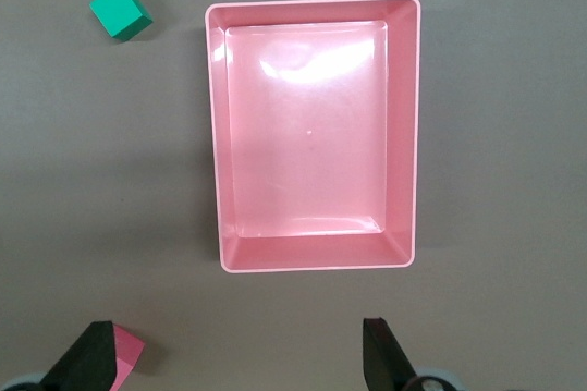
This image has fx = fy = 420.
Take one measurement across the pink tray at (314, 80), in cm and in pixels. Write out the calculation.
Real span: about 32.0 cm
Edges: (312, 1), (324, 268)
Span in pixels = sqrt((324 - 312)^2 + (268 - 1)^2) = 267 px
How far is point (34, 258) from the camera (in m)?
0.634
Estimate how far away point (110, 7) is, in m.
0.515
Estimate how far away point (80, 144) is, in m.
0.598
